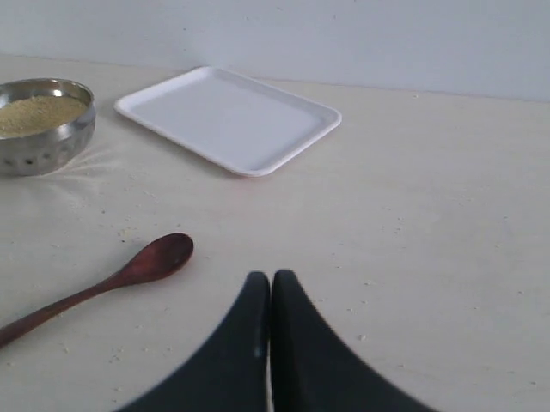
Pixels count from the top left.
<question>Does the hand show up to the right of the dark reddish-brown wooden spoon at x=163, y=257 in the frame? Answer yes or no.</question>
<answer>yes</answer>
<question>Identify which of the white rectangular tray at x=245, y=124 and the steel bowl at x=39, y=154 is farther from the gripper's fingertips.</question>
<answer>white rectangular tray</answer>
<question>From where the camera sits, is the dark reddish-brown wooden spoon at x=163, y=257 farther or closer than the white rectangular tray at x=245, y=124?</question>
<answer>closer</answer>
